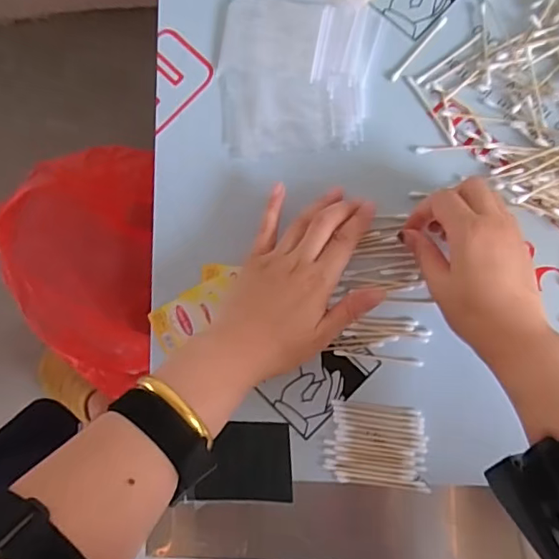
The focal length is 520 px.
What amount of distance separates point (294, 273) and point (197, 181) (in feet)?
0.451

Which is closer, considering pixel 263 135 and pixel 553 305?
pixel 553 305

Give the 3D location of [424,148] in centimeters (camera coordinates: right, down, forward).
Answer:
(12.3, -11.2, 43.3)

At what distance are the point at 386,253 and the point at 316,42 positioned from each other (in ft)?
0.643

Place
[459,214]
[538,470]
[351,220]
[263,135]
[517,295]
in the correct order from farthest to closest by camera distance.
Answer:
[263,135], [351,220], [459,214], [517,295], [538,470]

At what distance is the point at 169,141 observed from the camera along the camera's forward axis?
0.467 meters

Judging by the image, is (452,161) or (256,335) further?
(452,161)

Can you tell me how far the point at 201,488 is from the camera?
437 millimetres

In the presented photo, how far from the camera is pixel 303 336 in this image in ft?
1.233

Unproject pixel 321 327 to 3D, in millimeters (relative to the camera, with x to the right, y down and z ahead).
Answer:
(31, 35, 380)

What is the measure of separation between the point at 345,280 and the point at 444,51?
220 millimetres

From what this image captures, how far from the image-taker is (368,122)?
17.47 inches

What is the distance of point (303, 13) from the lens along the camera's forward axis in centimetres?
45.5

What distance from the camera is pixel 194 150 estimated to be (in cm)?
46.4

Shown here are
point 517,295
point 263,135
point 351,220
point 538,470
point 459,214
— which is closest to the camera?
point 538,470

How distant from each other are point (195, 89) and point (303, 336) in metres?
0.255

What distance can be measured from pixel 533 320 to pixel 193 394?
21.9 cm

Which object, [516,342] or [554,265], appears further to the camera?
[554,265]

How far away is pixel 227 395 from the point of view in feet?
1.136

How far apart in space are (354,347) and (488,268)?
0.135 metres

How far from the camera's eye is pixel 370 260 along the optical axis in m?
0.430

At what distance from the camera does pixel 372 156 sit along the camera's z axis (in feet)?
1.455

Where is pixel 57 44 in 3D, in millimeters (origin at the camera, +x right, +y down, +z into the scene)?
(-429, -456, 1005)
